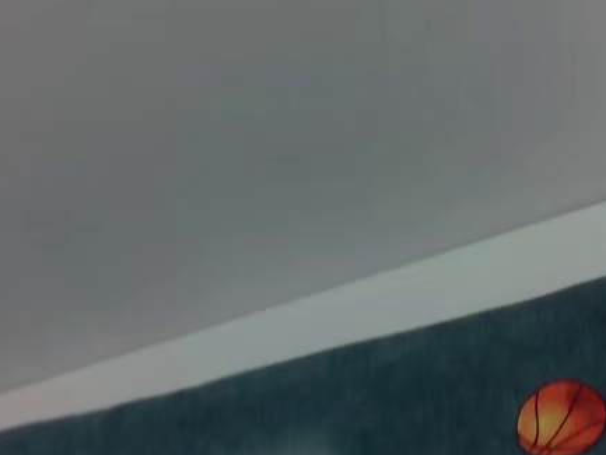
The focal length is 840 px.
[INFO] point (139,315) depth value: 39.6 centimetres.
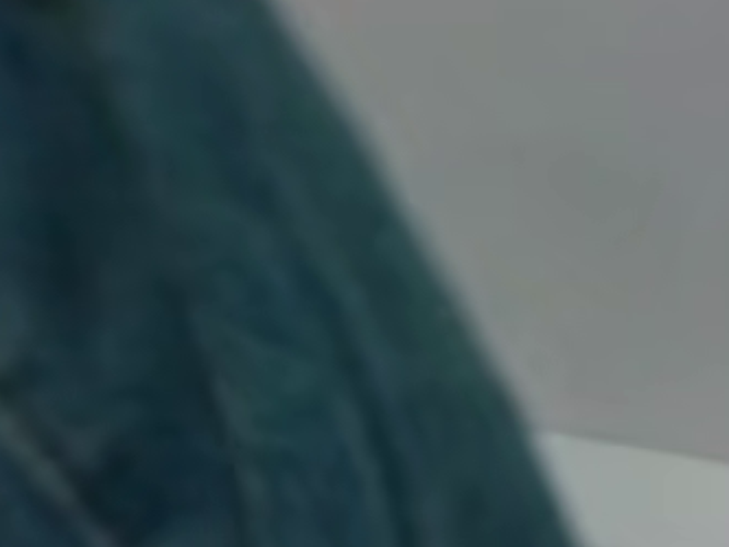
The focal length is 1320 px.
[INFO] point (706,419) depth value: 42.5 centimetres.
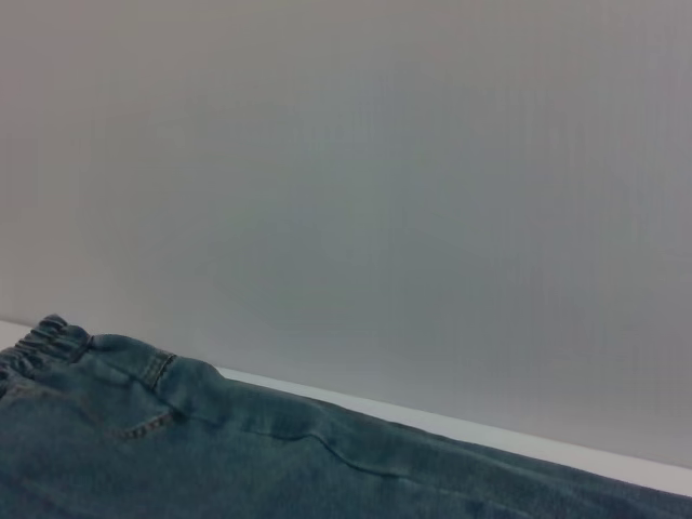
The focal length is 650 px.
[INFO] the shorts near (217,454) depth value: 39.1 centimetres.
